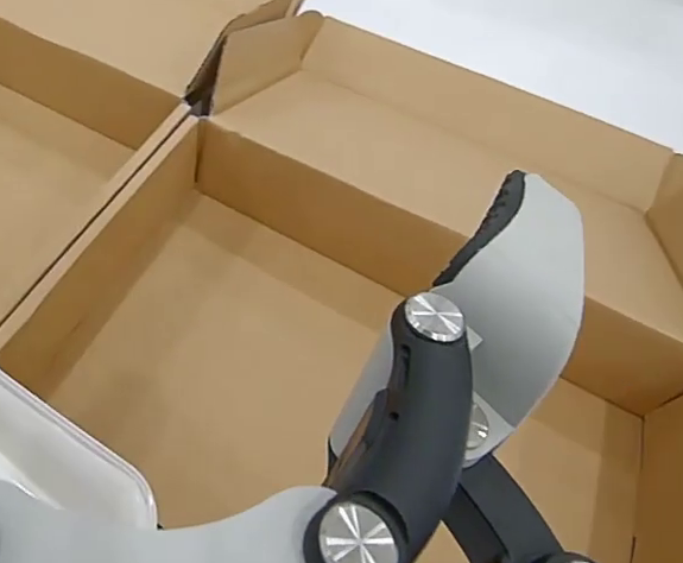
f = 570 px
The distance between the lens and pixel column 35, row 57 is 37.7cm.
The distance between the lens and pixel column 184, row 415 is 32.3cm.
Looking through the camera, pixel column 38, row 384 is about 29.9cm away.
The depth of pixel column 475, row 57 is 177.0cm.
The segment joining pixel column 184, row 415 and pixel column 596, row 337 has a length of 23.9cm.
